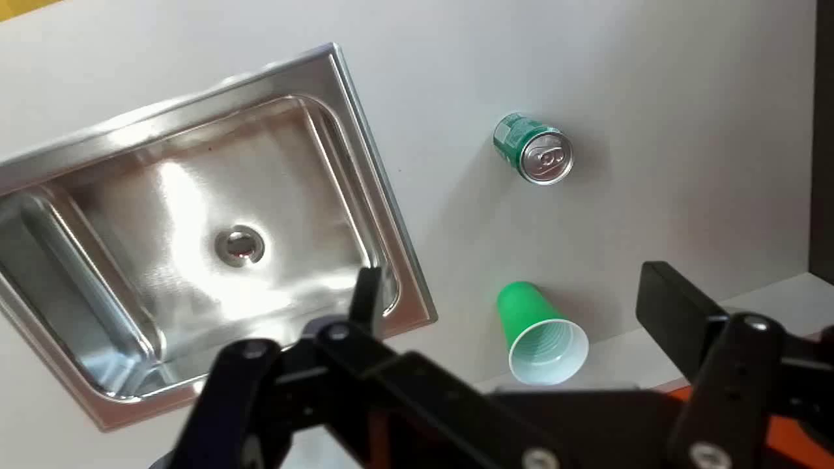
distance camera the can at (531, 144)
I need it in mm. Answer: Roughly 456 millimetres.
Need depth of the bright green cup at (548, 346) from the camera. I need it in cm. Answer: Roughly 57.8 centimetres.
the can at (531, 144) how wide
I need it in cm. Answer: 5.4 centimetres wide.
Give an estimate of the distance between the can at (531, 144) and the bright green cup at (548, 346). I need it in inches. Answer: It comes to 10.2 inches.
